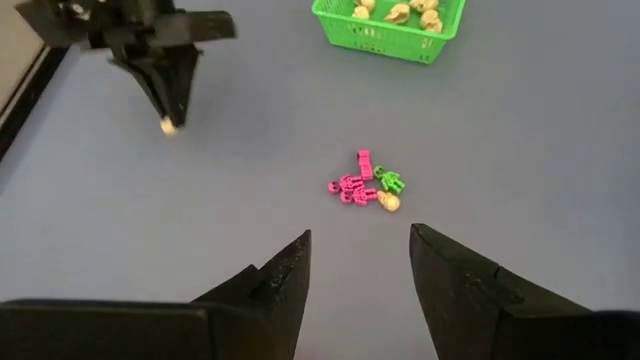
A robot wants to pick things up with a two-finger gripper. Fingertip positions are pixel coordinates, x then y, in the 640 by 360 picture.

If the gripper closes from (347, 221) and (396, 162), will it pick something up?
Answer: Yes

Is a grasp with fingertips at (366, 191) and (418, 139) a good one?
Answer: No

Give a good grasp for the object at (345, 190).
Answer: [[337, 165], [408, 218]]

